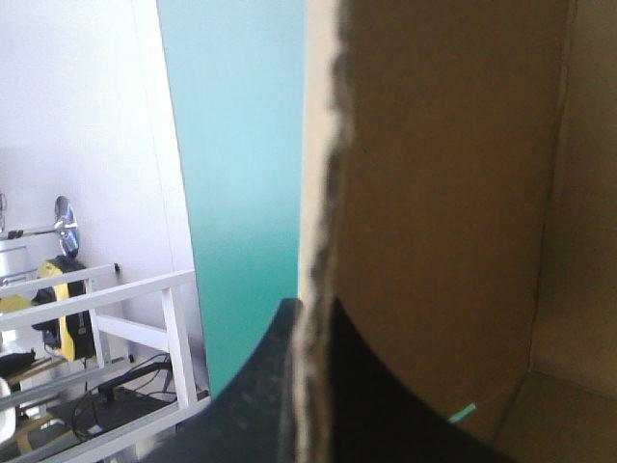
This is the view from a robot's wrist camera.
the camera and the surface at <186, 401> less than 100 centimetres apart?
no
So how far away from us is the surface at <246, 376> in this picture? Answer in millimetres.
83
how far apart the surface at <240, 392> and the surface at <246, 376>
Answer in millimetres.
5
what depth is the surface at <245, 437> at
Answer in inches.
2.5
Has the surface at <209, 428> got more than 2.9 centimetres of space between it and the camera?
yes
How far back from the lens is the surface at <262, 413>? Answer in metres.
0.070
